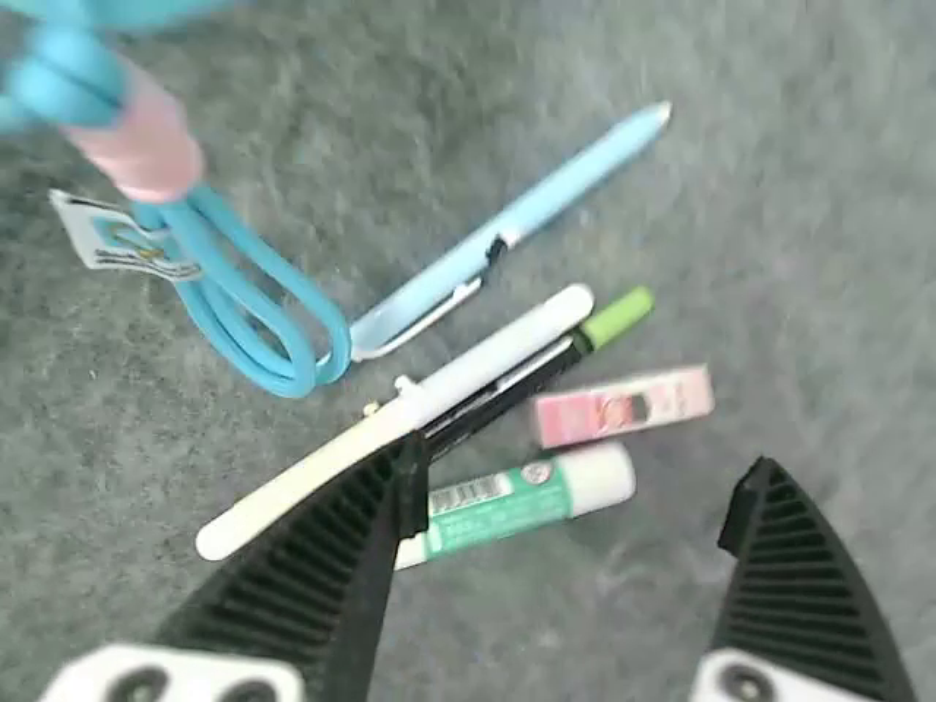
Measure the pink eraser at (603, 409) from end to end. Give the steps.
Actual span: about 6.2 cm
Endpoints: (534, 423), (711, 389)
Span in pixels = sqrt((711 - 534)^2 + (423 - 389)^2) = 180 px
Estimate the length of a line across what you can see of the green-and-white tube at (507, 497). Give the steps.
Actual span: about 1.8 cm
Endpoints: (500, 473), (518, 530)
Span in pixels = sqrt((518 - 500)^2 + (530 - 473)^2) = 60 px
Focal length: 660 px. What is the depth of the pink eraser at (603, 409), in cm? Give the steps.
Depth = focal length * actual span / span in pixels = 660 * 6.2 / 180 = 22.7 cm
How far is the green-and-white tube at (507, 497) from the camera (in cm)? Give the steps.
Depth = focal length * actual span / span in pixels = 660 * 1.8 / 60 = 19.8 cm
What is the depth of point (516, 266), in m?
0.218
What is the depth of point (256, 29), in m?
0.199
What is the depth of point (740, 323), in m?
0.234
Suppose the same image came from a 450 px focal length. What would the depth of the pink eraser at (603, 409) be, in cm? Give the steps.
Depth = focal length * actual span / span in pixels = 450 * 6.2 / 180 = 15.5 cm
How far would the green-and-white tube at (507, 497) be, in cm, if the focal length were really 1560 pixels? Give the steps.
Depth = focal length * actual span / span in pixels = 1560 * 1.8 / 60 = 46.8 cm
